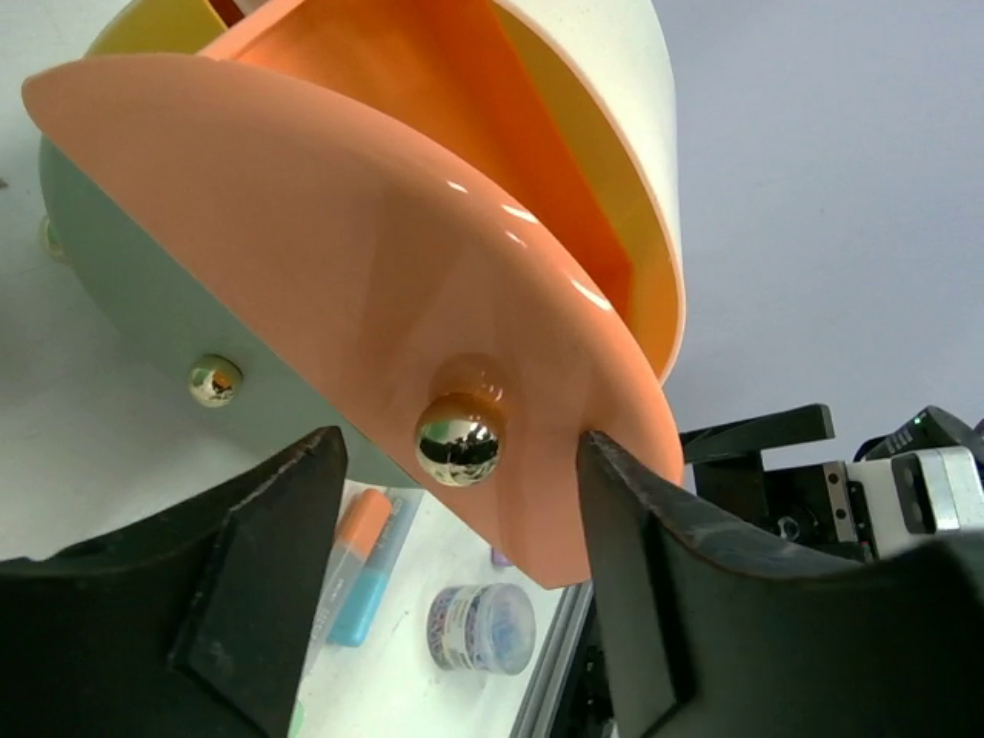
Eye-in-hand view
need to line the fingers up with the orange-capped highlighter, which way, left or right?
left
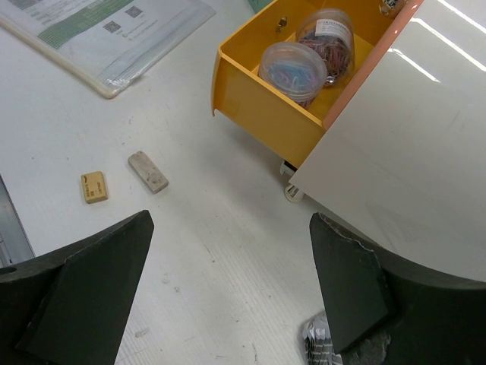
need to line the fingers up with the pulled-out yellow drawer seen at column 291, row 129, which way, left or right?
right
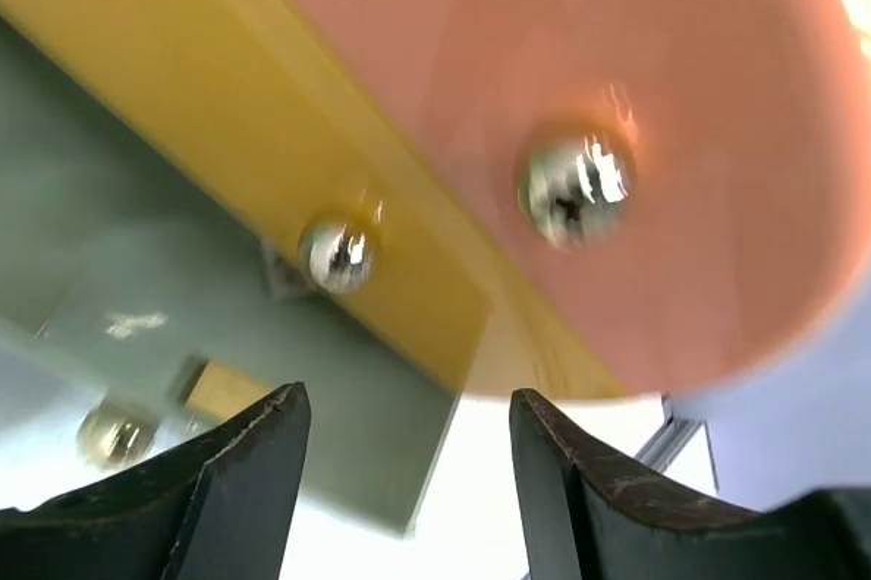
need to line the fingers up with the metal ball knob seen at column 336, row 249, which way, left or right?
left
